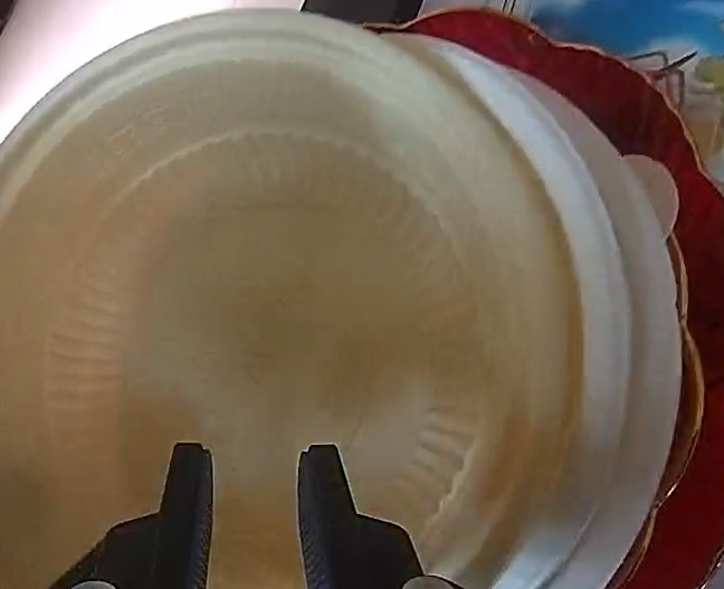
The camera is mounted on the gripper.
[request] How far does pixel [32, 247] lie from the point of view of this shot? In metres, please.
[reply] 0.144 metres from the camera.
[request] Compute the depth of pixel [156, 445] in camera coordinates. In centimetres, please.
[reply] The camera is 15.1 centimetres from pixel [156, 445].
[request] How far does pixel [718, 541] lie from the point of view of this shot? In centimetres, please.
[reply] Roughly 11.0 centimetres.
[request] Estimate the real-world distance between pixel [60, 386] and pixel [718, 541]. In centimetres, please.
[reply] Around 14.4 centimetres, point to point.
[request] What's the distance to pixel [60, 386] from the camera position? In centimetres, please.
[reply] Estimated at 14.8 centimetres.
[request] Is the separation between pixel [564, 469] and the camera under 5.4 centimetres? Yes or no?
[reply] No
